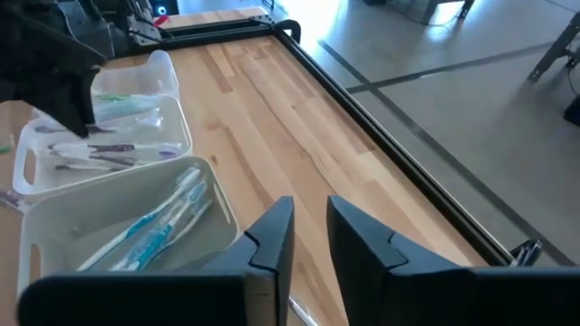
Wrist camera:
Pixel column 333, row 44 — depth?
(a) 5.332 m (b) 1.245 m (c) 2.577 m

c

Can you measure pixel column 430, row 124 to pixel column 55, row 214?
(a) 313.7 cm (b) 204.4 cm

b

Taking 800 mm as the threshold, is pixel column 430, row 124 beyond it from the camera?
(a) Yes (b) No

a

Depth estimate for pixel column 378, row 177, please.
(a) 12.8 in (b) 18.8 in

b

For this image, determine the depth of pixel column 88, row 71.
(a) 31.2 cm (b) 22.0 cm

a

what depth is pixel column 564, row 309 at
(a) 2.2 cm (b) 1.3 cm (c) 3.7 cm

c

